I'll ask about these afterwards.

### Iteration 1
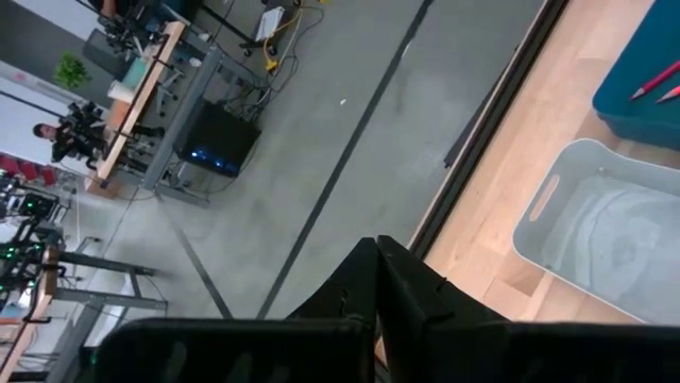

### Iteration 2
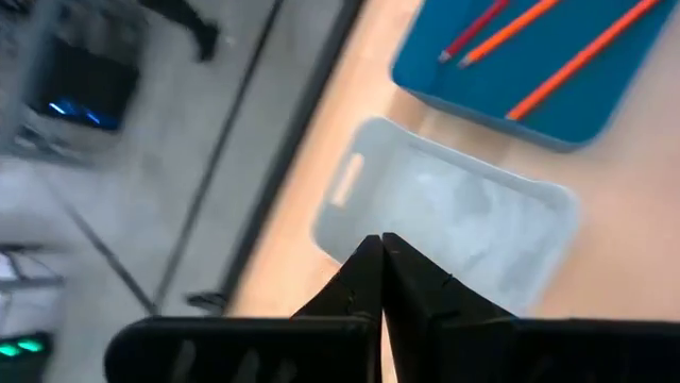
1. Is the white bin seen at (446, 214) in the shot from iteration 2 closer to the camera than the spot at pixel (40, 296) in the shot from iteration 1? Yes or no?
yes
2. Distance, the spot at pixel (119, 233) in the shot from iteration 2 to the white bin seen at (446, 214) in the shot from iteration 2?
2.50 meters
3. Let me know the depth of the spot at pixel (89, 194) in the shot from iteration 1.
5.09 meters
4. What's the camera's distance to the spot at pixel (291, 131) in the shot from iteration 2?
0.46 meters
